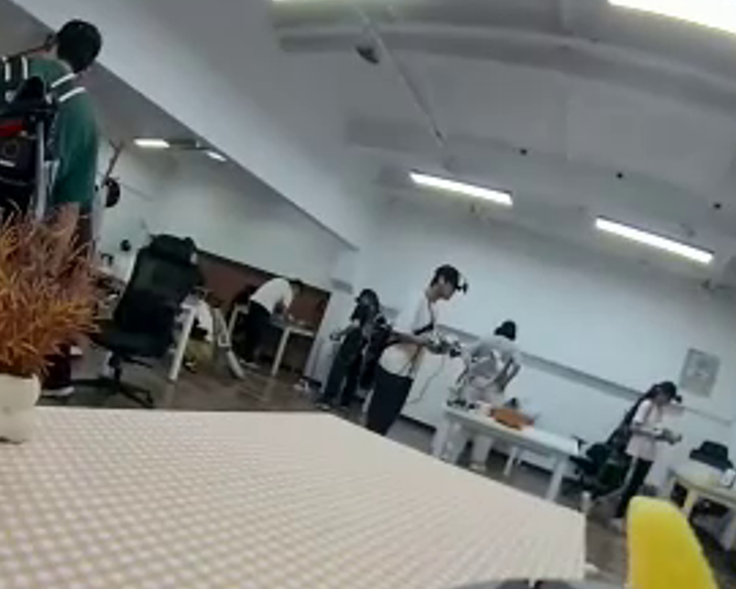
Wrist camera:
> Depth check: is the spot at pixel (x=399, y=9) in front of the spot at pixel (x=257, y=227) from the camera's point of view?
yes
> Depth check: is the spot at pixel (x=271, y=181) in front of the spot at pixel (x=486, y=380) from the camera's point of view?
no
> What is the depth value of the spot at pixel (x=290, y=61)? Tell me briefly.
It's roughly 4.32 m from the lens.
